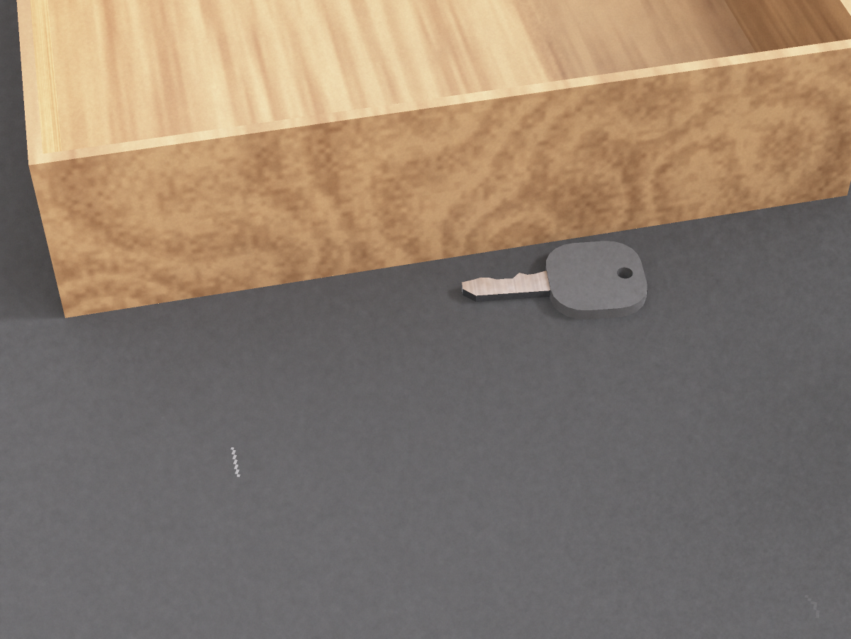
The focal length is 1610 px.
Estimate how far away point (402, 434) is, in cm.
37.1
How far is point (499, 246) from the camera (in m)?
0.41
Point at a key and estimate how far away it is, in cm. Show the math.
Position in the image: (576, 282)
Endpoints: (461, 289), (645, 276)
Size in pixels = √((645 - 461)² + (289 - 276)²) = 184 px
Real size ≈ 4.6 cm
Distance = focal length · real size / size in pixels = 1610 · 4.6 / 184 = 40.2 cm
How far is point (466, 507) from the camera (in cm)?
35.6
